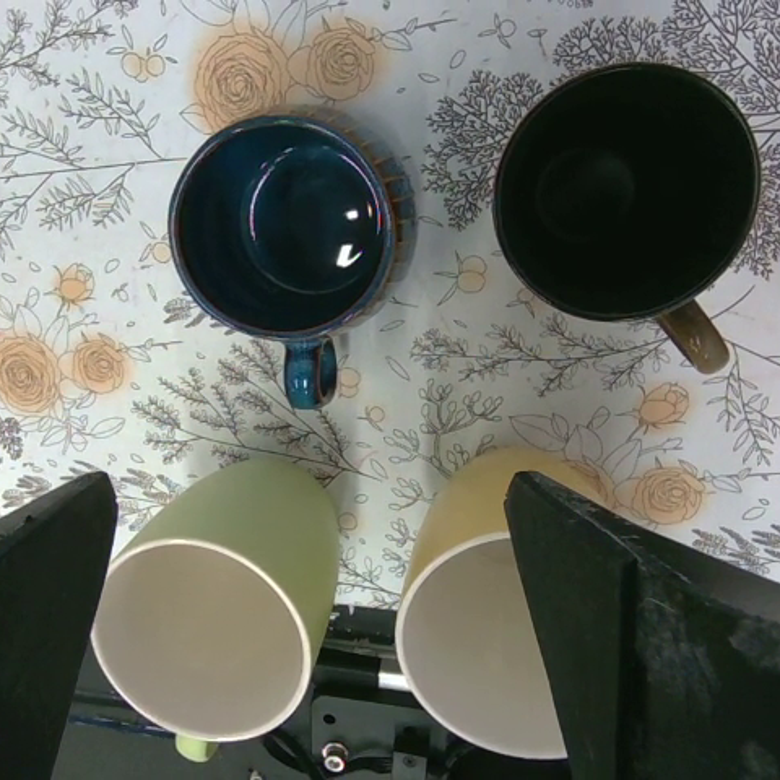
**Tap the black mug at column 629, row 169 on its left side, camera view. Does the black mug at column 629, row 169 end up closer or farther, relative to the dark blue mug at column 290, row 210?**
Farther

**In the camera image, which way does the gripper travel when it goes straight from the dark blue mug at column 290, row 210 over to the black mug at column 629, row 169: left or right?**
Right

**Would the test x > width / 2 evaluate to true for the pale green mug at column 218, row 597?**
No

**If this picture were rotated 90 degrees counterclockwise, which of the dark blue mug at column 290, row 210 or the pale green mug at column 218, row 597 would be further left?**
The dark blue mug

